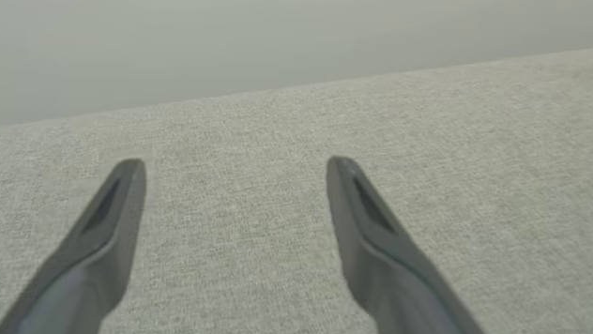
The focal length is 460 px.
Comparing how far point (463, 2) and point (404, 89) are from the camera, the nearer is point (404, 89).
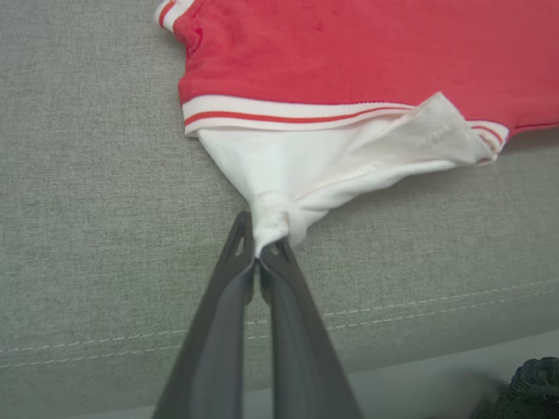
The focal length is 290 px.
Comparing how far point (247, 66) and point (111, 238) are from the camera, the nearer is point (111, 238).
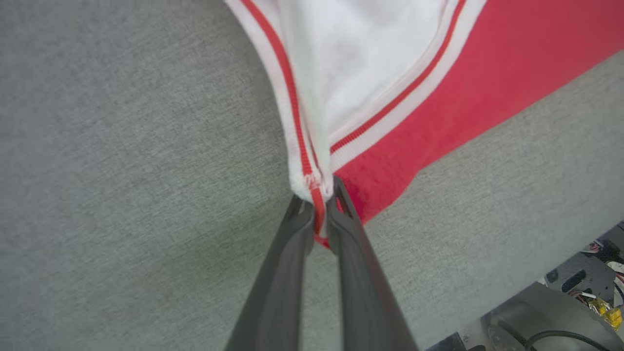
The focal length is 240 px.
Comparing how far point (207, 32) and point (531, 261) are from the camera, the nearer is point (207, 32).
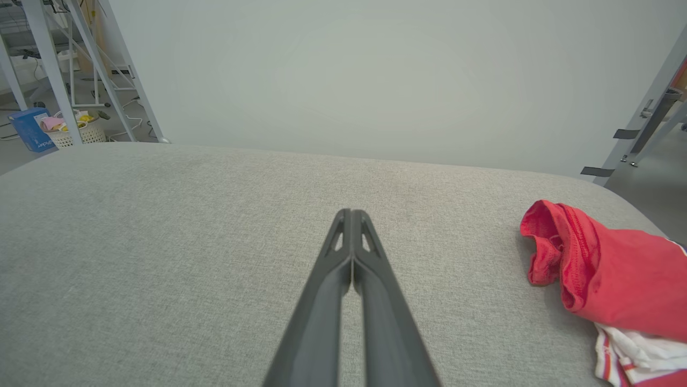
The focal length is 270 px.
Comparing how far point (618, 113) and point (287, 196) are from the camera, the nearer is point (287, 196).
